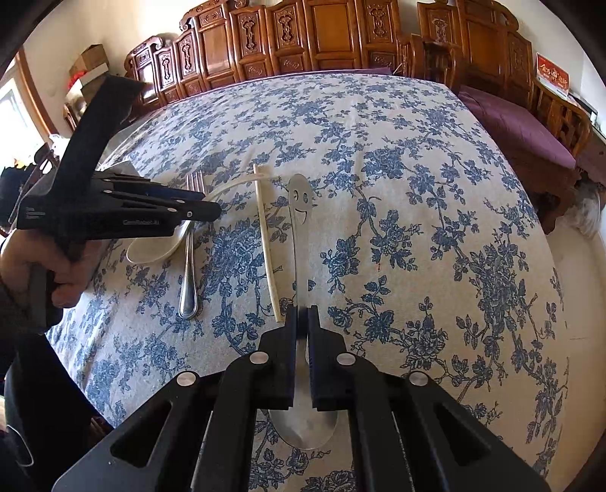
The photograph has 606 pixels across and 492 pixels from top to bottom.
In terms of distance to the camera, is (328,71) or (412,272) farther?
(328,71)

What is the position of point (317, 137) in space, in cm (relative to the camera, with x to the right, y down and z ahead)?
(2.1, -15.9, 28.6)

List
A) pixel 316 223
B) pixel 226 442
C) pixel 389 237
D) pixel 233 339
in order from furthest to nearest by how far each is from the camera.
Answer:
pixel 316 223 > pixel 389 237 > pixel 233 339 > pixel 226 442

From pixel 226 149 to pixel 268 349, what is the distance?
0.314 m

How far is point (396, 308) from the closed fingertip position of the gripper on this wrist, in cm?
6.7

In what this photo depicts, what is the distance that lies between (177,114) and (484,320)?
0.803m

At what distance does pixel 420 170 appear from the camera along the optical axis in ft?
0.727

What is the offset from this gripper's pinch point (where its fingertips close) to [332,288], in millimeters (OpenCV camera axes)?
(21, -13, 35)

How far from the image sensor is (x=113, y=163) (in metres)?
0.440

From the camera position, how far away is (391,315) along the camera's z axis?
0.147 m

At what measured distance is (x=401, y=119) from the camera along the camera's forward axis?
295 millimetres

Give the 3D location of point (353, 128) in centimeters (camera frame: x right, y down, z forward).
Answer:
(7.4, -17.9, 28.8)

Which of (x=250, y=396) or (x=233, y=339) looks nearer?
(x=250, y=396)

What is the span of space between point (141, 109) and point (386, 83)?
1.954 metres

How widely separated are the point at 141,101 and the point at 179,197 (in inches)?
79.16

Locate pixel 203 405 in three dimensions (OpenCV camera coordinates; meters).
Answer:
(-0.033, 0.051, 0.062)

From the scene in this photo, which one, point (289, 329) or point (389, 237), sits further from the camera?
point (389, 237)

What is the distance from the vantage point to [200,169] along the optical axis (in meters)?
0.290

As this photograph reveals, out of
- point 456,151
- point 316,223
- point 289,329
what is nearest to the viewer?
point 289,329

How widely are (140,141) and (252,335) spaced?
0.654 meters

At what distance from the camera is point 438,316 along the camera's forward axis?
0.139 metres

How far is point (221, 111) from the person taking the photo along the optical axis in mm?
438

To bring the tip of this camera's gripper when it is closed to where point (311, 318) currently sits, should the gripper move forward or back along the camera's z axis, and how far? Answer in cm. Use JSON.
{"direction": "back", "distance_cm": 2.1}

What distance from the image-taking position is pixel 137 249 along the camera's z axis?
0.194 metres

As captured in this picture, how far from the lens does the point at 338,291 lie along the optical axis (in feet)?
0.531

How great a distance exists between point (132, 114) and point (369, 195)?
7.380ft

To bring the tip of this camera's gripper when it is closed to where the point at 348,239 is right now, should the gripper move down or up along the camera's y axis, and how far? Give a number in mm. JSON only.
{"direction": "up", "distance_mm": 50}
